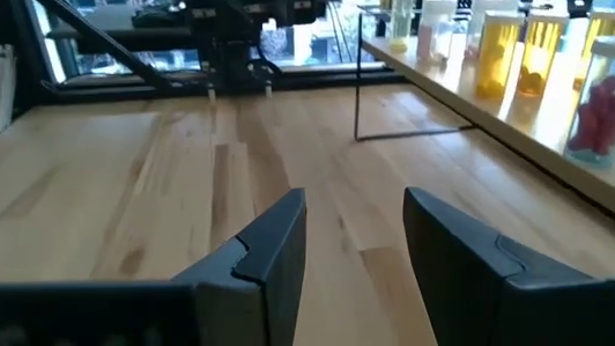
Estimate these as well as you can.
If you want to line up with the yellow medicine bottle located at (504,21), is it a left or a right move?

That's right.

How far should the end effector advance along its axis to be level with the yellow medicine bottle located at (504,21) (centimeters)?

Approximately 17.1 centimeters.

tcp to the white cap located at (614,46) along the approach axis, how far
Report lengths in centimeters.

7.7 centimeters along the approach axis.

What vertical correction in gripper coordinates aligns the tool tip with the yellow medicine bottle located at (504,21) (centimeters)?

It's 4.0 centimeters up.

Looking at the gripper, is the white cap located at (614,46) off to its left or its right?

Right!

